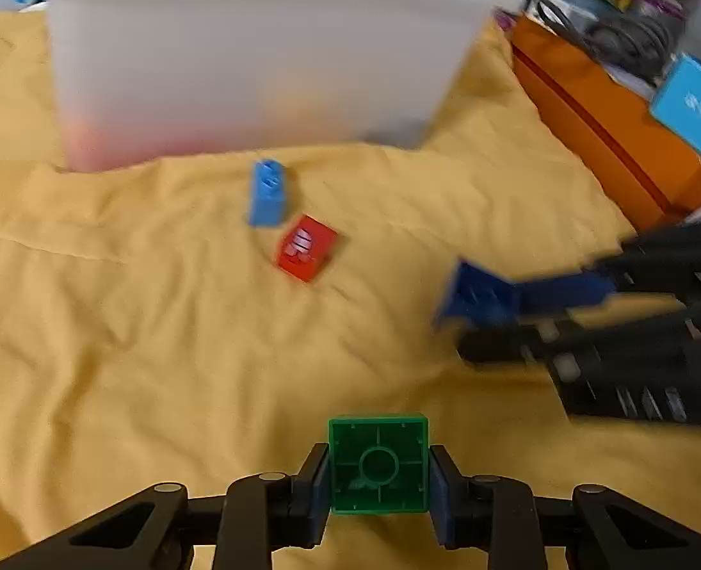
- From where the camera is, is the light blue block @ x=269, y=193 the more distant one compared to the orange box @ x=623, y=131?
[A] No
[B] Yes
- [A] No
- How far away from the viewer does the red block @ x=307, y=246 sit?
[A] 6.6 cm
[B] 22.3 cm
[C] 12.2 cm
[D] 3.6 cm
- [B] 22.3 cm
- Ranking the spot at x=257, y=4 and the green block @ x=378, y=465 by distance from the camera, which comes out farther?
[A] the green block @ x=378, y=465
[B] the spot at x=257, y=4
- [B] the spot at x=257, y=4
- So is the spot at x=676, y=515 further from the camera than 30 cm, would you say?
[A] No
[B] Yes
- [A] No
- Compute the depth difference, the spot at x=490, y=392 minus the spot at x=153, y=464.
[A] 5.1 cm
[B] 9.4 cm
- [A] 5.1 cm
